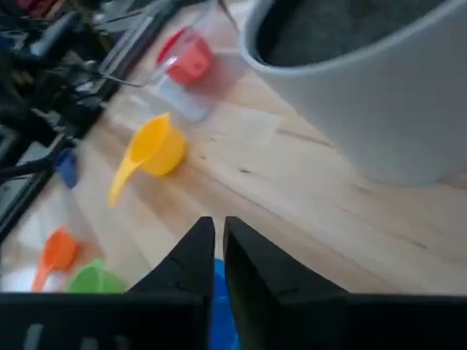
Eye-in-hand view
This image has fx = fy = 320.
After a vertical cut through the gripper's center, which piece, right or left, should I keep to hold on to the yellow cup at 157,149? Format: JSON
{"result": "left"}
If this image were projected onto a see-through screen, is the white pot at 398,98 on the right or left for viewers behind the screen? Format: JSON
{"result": "left"}
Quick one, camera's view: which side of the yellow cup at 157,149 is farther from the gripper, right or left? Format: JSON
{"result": "left"}
